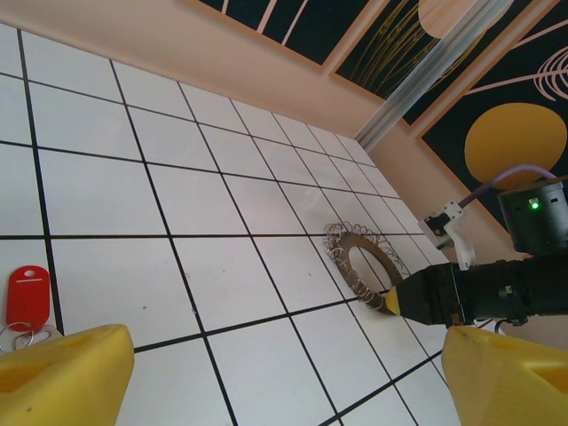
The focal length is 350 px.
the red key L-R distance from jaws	16.7 cm to the left
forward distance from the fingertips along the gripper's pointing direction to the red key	10.8 cm
